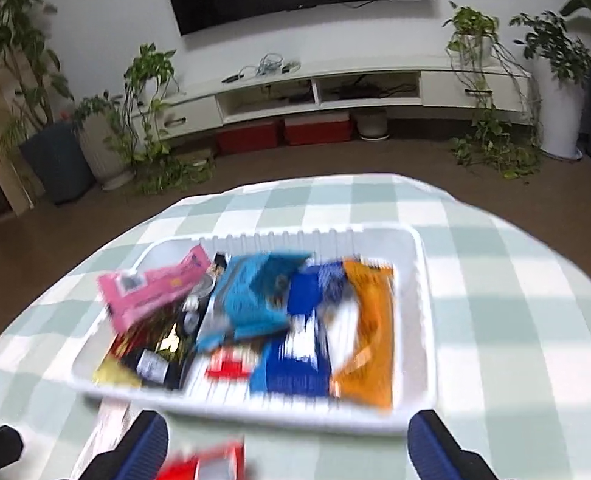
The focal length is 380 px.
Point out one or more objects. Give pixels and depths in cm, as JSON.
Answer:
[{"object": "white tray", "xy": [425, 321], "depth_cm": 23.5}, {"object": "white TV cabinet", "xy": [322, 96], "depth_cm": 185.7}, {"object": "round table", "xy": [559, 357], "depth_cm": 21.7}]

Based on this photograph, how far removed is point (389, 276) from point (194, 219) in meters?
0.288

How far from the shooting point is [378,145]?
6.130 feet

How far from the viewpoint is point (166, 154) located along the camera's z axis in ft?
6.425

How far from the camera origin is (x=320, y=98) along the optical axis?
1799 mm

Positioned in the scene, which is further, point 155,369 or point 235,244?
point 235,244

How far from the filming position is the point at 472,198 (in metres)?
1.339

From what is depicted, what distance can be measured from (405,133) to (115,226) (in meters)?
1.607

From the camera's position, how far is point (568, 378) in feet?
0.658

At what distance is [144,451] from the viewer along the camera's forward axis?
0.082m

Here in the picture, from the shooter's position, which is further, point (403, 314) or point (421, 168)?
point (421, 168)

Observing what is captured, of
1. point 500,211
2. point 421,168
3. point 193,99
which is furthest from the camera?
point 193,99

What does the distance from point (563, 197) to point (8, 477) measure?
5.894 feet

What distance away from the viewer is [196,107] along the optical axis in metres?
1.854

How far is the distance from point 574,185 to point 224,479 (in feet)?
6.002

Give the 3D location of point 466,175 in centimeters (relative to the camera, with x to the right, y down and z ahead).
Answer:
(73.6, -31.0, 149.6)

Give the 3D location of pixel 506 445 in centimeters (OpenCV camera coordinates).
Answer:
(13.3, 11.8, 17.5)

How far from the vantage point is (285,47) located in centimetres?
190.6
